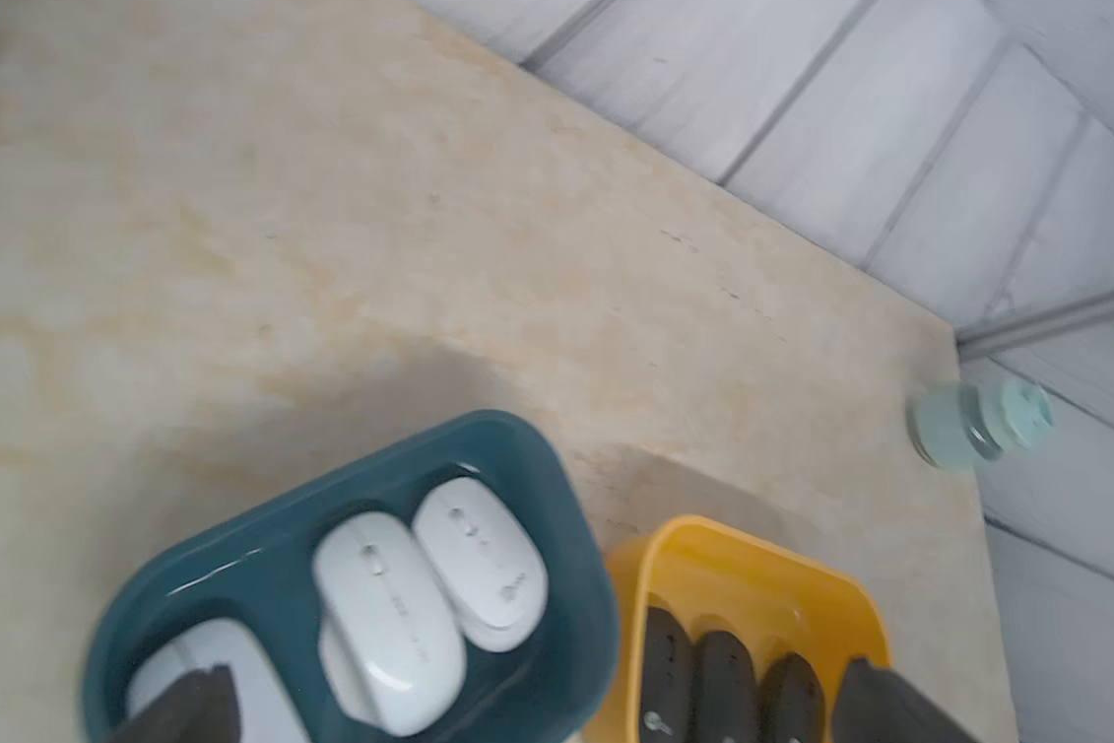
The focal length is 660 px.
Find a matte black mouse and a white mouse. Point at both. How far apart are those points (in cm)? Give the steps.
Matte black mouse: pixel (669, 648), depth ≈ 43.3 cm
White mouse: pixel (393, 656), depth ≈ 33.4 cm
Offset in the image plane ≈ 16.9 cm
Depth offset = 43.3 - 33.4 = 9.9 cm
Total distance = √(offset in the image plane² + depth offset²) = √(16.9² + 9.9²) = 19.6 cm
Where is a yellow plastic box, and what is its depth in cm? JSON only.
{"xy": [702, 570], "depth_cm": 49.0}
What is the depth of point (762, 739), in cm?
45.1
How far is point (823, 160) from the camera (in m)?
0.673
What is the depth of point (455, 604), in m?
0.369
